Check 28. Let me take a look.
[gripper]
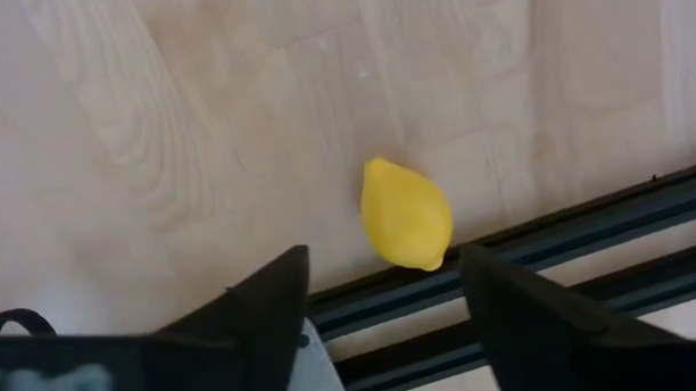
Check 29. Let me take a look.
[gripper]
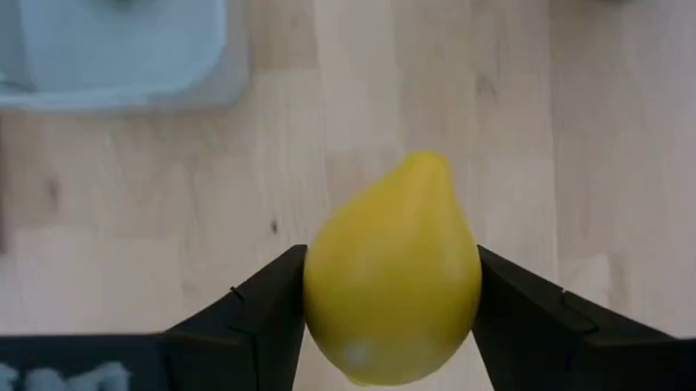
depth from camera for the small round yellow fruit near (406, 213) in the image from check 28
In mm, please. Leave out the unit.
166
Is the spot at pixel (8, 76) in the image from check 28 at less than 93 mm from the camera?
nope
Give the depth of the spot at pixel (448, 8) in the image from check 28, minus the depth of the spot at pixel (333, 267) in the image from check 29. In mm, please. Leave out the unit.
93
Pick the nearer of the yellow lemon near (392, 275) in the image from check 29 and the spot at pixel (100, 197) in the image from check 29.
yellow lemon near (392, 275) in the image from check 29
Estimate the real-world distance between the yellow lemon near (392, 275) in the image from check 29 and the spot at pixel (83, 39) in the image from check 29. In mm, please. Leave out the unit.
227
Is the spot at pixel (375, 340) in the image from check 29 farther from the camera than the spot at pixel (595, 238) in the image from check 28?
nope
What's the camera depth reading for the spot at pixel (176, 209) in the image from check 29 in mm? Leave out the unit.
214
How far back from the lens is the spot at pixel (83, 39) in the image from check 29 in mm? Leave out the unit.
202
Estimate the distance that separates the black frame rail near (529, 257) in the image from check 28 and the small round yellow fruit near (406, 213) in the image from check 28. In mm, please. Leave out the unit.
84
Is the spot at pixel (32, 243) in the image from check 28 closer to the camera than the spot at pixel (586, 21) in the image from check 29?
yep
